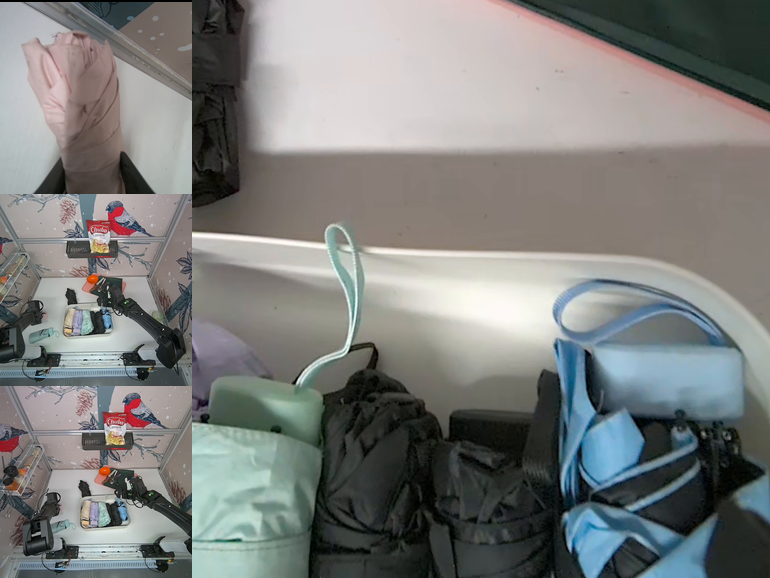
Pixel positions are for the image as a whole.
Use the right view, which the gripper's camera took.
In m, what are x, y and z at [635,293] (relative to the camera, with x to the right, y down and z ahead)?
(0.056, 0.000, 0.240)

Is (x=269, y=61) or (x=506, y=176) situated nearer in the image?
(x=506, y=176)

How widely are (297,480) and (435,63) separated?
8.15 inches

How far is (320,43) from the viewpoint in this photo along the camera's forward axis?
353 millimetres

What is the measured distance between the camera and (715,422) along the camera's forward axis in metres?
0.236

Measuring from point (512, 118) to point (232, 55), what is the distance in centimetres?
18.4

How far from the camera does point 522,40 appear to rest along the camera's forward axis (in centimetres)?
30.9

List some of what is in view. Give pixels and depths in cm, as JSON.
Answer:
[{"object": "cream-white rectangular plastic storage box", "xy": [477, 264], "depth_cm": 23.8}]

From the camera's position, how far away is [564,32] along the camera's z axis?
302 mm

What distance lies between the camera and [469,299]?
0.303 metres

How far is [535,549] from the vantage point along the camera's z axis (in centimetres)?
23.2

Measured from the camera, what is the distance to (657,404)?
239 millimetres

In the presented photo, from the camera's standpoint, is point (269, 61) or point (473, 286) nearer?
point (473, 286)

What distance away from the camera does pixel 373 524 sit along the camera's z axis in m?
0.247

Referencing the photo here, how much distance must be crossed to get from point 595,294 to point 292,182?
19.8 centimetres

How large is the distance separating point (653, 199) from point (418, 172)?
0.387 ft

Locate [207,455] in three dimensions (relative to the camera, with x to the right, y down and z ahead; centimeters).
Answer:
(-10.3, 5.7, 23.1)
